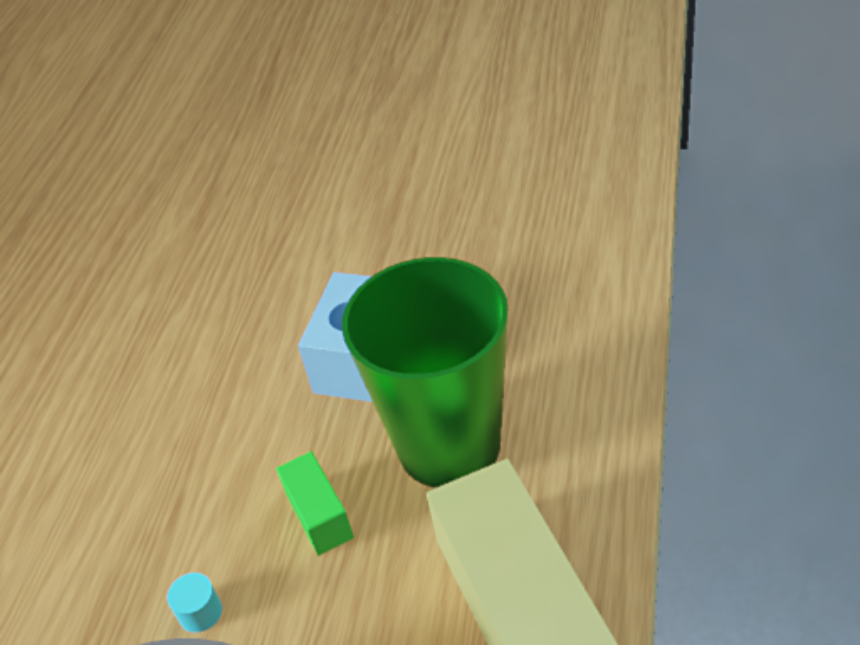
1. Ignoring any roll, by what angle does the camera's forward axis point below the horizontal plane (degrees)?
46°.
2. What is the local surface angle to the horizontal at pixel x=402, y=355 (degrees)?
83°.
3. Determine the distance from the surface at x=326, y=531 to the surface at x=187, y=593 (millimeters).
77 mm.
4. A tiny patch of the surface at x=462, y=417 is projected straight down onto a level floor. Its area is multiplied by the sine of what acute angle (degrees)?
7°.
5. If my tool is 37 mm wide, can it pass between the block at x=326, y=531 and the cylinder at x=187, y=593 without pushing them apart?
Yep.
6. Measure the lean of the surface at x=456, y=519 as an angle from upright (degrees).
90°.
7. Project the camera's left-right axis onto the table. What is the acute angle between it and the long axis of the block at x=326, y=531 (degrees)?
63°.
